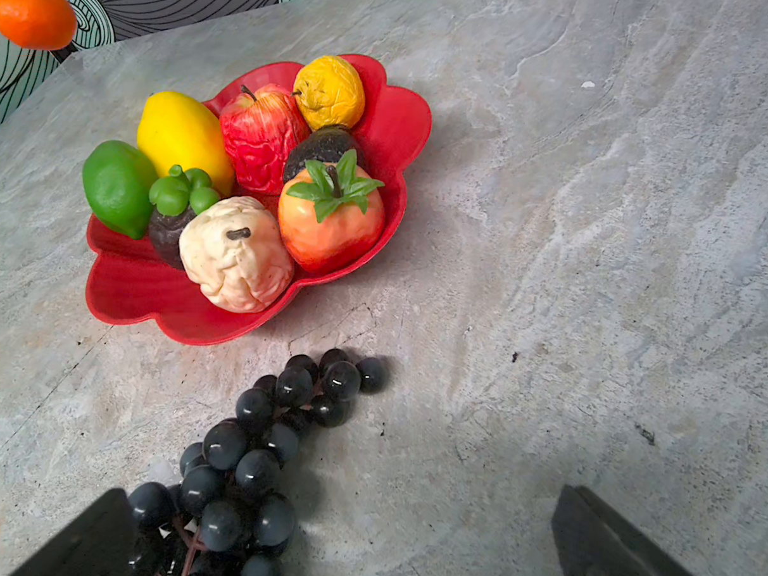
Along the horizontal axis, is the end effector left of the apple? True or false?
False
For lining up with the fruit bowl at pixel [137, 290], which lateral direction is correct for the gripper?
Left
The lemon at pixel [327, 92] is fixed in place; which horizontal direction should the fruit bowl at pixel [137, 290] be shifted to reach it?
Right
